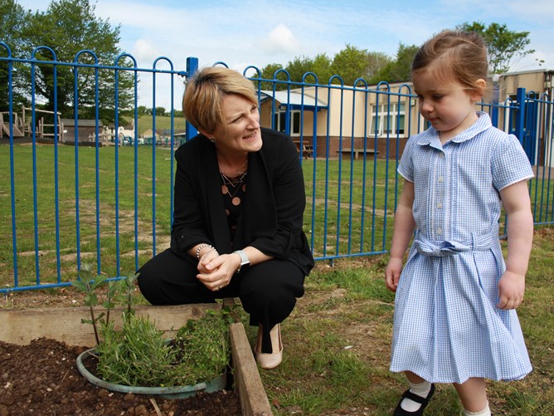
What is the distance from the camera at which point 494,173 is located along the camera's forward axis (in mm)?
1787

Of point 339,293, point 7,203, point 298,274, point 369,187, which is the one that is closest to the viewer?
point 298,274

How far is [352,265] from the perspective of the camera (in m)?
4.70

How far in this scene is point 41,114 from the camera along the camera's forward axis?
34.6 m

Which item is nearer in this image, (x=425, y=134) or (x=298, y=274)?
(x=425, y=134)

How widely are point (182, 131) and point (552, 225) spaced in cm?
5810

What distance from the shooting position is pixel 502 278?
5.72ft

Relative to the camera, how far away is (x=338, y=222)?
4837 mm

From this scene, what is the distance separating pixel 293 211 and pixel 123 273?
2232mm

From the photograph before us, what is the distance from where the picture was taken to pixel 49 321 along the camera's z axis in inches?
80.6

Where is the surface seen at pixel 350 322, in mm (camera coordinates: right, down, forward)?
(434, 677, 3246)

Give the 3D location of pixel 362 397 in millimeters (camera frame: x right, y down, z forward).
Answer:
(361, 796, 2310)

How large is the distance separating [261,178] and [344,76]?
46.2 metres

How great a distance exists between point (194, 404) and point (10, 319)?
79cm

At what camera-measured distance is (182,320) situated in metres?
2.12

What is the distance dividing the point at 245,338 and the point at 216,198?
2.14 ft

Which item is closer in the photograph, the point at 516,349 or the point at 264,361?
the point at 516,349

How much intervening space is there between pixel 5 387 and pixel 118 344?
362mm

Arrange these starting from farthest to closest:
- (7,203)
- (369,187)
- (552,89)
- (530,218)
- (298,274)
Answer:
(552,89) → (369,187) → (7,203) → (298,274) → (530,218)

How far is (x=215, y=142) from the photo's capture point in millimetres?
2358

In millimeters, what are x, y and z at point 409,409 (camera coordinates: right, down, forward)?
(490, 746, 2031)

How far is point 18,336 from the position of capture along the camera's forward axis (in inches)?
80.3

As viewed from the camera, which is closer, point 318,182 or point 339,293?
point 339,293
